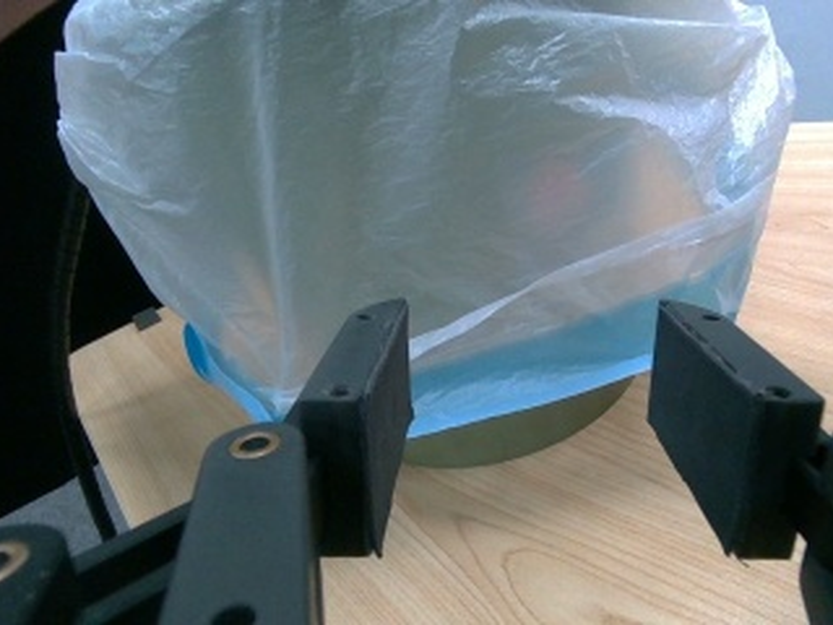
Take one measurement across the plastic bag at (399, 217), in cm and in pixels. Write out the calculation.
Actual size ≈ 22.5 cm
Edge pixels: (108, 217), (764, 217)
Apparent size = 764 - 108 = 656 px
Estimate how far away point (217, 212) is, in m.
0.183
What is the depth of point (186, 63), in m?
0.161
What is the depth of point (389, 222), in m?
0.178
